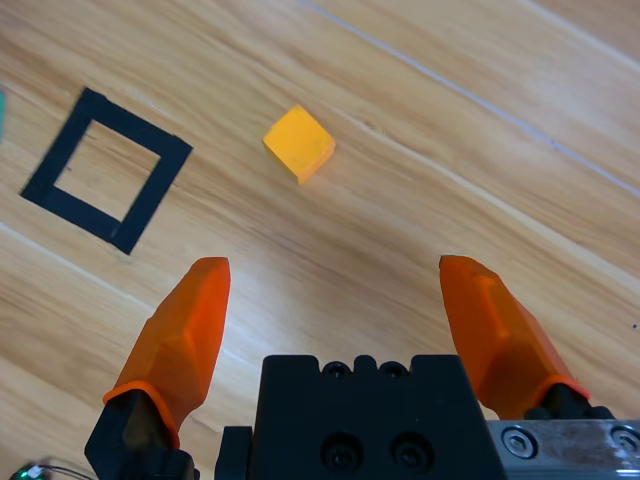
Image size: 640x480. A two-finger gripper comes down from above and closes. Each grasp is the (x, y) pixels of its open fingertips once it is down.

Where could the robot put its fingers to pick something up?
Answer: [[271, 177], [326, 126]]

